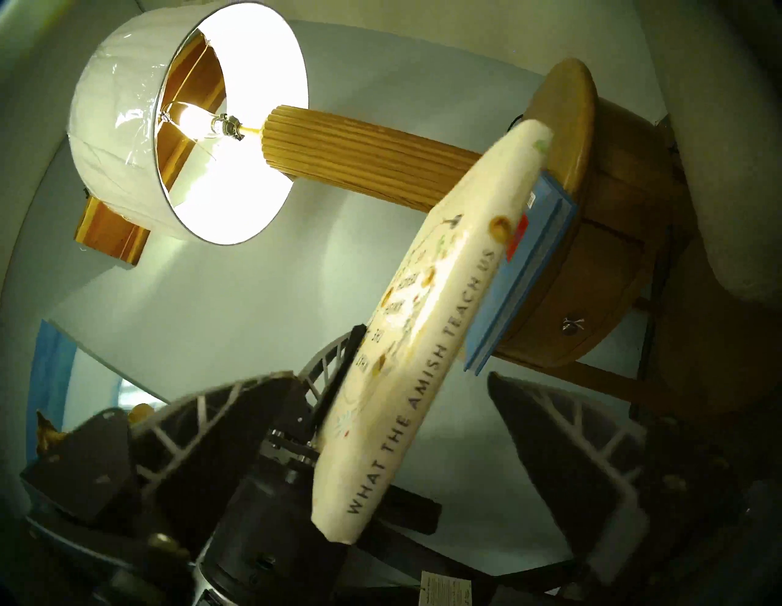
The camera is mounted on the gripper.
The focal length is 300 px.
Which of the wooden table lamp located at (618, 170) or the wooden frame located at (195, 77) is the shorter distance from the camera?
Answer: wooden table lamp
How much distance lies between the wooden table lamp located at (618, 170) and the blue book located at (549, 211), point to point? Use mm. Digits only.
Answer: 120
